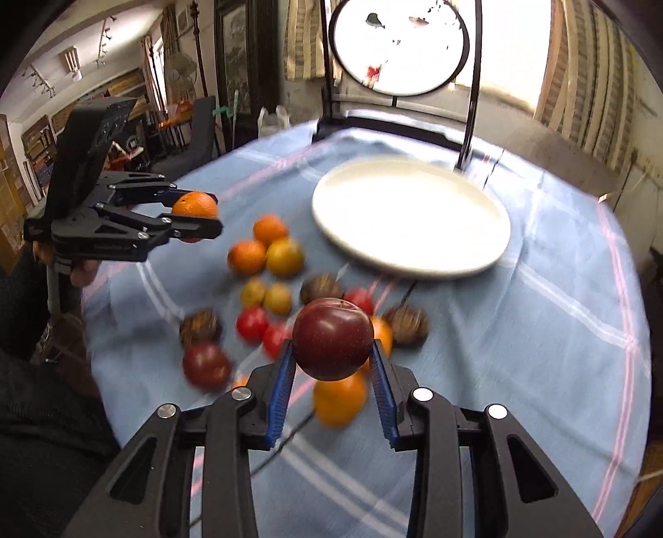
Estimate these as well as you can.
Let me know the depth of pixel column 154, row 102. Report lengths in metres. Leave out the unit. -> 2.596
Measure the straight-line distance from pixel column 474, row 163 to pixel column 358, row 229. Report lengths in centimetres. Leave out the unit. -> 39.0
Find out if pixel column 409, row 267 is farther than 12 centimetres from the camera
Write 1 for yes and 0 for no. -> 1
